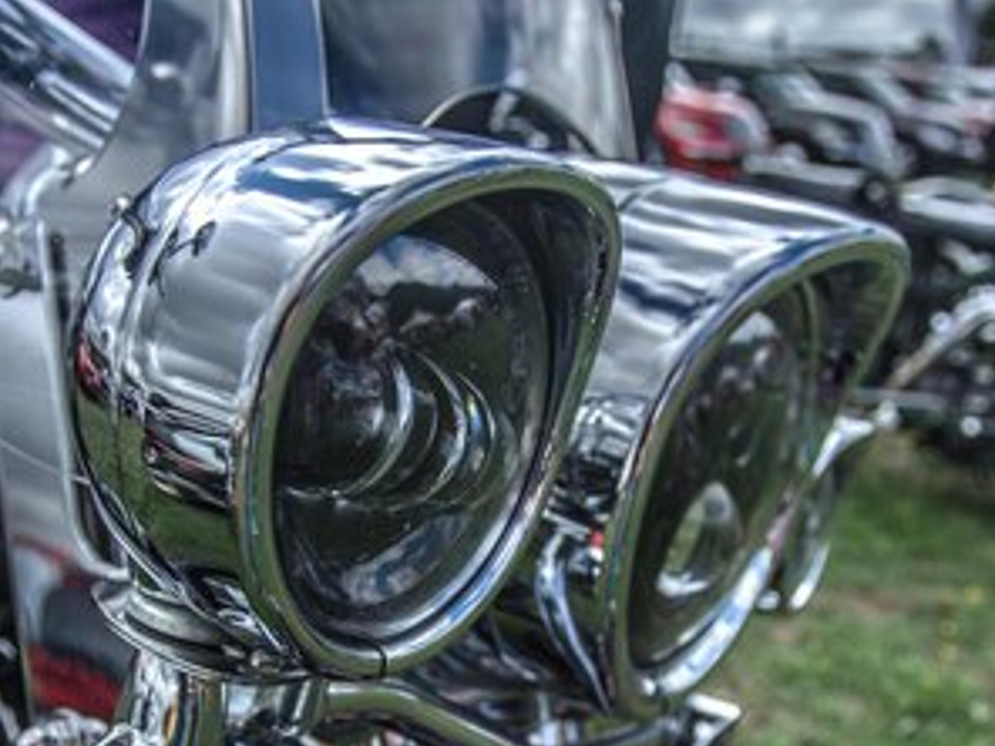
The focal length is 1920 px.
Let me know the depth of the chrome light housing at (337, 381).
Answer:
Measured from the camera, the chrome light housing at (337, 381) is 57.0 cm away.
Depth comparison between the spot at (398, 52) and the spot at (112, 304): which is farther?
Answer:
Between the spot at (398, 52) and the spot at (112, 304), the more distant from the lens is the spot at (398, 52).
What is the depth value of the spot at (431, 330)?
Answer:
From the lens, the spot at (431, 330) is about 58.5 cm away.
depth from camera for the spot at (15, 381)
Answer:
The spot at (15, 381) appears at a camera distance of 75.9 cm.
